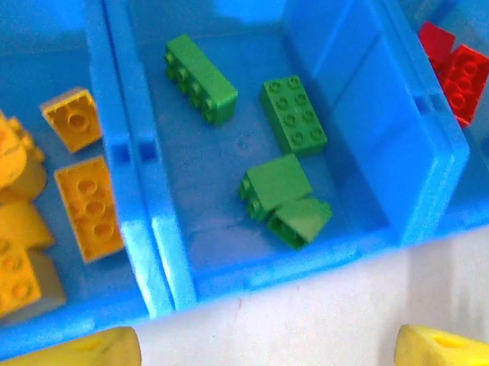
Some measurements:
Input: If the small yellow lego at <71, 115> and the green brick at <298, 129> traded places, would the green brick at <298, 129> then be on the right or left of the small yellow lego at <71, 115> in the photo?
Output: left
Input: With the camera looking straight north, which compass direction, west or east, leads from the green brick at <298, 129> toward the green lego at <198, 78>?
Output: west
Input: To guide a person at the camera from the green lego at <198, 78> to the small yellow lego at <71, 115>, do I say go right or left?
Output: left
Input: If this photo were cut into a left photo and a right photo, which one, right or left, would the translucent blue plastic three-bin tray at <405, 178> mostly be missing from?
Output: left
